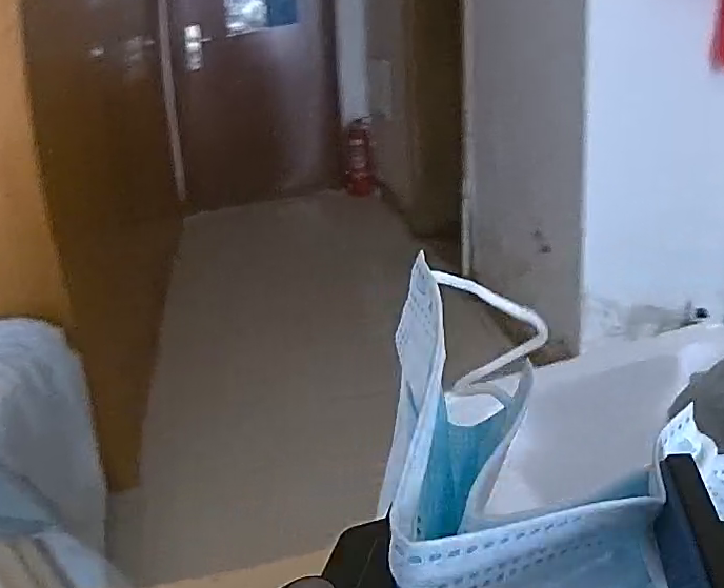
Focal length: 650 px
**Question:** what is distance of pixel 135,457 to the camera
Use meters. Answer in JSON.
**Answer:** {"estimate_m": 1.719}

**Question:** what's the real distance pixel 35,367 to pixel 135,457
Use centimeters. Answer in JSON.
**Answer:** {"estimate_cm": 53.3}

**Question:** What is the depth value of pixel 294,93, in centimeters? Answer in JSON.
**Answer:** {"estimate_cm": 371.3}

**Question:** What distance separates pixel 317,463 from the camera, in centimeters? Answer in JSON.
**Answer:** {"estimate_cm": 167.5}

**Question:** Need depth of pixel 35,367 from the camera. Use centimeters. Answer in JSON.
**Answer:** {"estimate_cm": 127.7}

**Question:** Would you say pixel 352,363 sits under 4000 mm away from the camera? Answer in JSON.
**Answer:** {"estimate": true}

